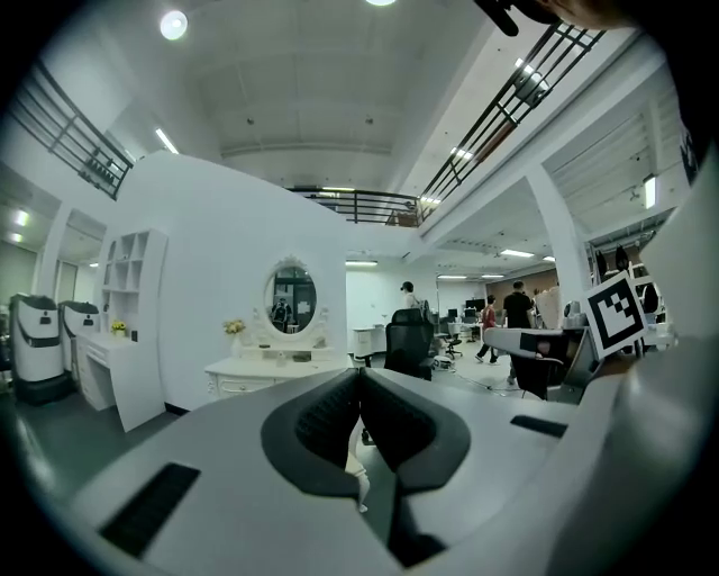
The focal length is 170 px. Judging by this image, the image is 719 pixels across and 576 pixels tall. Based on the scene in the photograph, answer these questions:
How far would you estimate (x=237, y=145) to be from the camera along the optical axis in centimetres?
363.4

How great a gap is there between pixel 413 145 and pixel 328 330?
4.974m

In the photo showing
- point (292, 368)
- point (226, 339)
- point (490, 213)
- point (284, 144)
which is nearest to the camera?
point (292, 368)

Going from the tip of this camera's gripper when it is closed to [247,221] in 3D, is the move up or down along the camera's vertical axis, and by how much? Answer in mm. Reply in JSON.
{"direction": "up", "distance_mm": 672}

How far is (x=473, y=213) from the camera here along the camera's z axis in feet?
7.203

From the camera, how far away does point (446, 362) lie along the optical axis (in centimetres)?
367.3

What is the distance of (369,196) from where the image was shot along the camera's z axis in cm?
365.8

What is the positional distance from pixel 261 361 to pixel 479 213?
10.632ft

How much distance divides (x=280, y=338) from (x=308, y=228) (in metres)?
1.016

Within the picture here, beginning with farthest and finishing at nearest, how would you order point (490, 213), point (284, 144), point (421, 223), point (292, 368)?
point (284, 144) → point (421, 223) → point (490, 213) → point (292, 368)

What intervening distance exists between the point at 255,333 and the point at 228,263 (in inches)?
27.27

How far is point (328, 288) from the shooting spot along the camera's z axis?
4.844ft

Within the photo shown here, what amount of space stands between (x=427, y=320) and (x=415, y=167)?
4608 millimetres

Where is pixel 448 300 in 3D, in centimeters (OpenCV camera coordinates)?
(280.0, 52.9, 491.0)

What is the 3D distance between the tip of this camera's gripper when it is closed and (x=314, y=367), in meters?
1.114

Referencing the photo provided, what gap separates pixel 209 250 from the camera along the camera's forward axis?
1350mm

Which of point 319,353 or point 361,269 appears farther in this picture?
point 361,269

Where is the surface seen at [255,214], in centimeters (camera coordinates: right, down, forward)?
(-102.0, -69.2, 148.7)

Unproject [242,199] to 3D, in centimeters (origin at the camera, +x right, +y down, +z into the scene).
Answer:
(-122.6, -89.0, 149.9)

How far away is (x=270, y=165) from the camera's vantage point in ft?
15.487

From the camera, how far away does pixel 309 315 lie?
1438 mm

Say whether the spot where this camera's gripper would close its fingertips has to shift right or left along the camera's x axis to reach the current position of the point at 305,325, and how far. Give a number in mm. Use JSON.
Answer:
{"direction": "left", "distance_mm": 464}

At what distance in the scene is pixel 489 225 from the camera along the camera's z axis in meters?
2.589

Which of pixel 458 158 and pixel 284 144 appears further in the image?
pixel 284 144

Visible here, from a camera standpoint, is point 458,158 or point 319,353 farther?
point 458,158

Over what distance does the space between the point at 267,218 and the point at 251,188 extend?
49.9cm

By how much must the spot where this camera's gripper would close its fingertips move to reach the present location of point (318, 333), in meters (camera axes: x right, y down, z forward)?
(-0.337, 0.360, 1.260)
